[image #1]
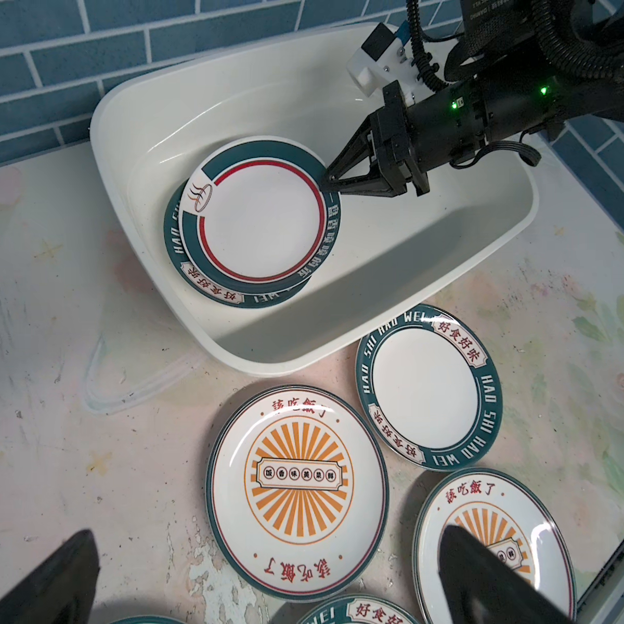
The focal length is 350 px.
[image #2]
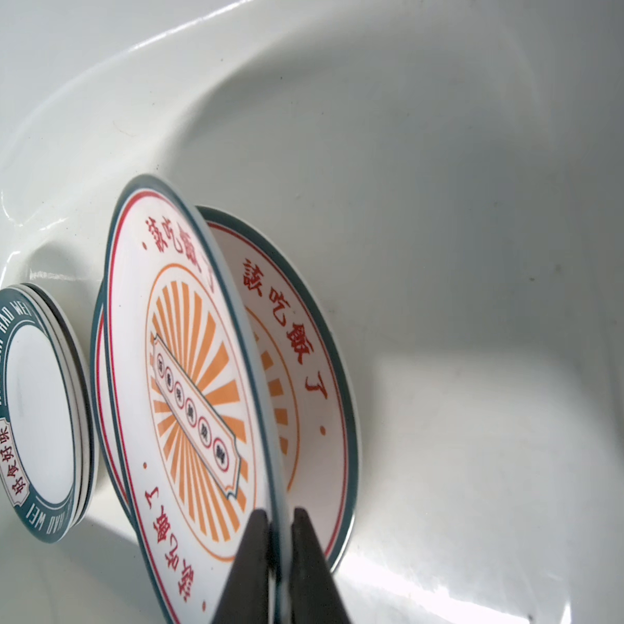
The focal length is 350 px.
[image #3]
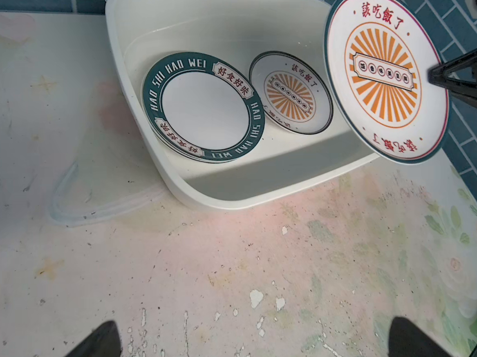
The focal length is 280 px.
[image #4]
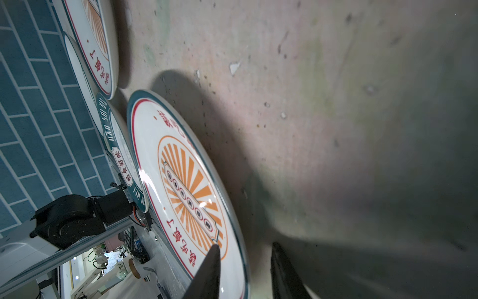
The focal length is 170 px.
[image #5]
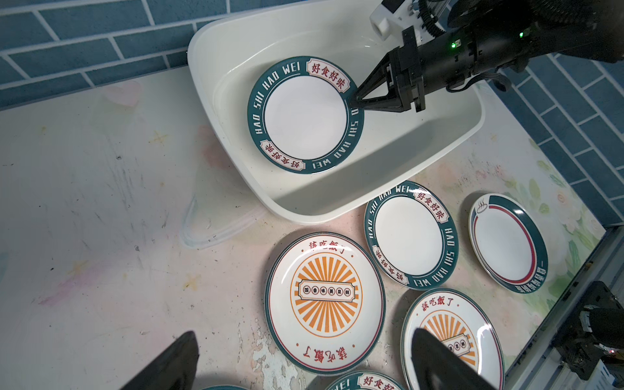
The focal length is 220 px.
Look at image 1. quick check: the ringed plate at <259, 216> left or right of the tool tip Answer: left
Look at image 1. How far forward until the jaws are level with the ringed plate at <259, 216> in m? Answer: approximately 0.355 metres
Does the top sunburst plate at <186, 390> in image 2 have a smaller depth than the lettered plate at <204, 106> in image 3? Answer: yes
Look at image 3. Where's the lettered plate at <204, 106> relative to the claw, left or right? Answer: left
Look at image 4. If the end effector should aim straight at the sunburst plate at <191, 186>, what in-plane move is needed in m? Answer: left 0.040 metres; up 0.005 metres
